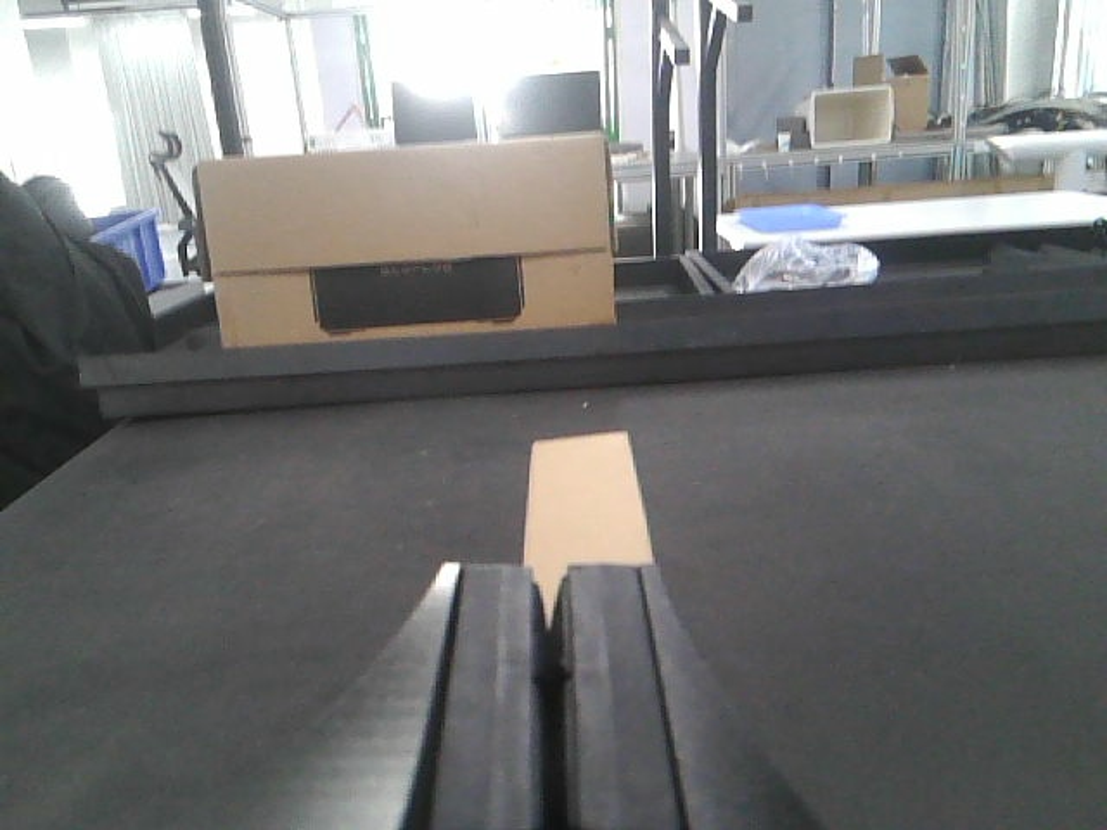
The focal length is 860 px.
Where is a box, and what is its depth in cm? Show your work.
Location: (428, 237)
Edges: (208, 256), (609, 228)
Apparent size = √((609 − 208)² + (256 − 228)²) = 402 px
Physical size ≈ 46.0 cm
Depth = focal length × physical size / apparent size = 860 × 46.0 / 402 = 98.4 cm
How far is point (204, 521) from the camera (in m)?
0.750
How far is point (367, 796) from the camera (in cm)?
7.2
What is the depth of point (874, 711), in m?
0.458
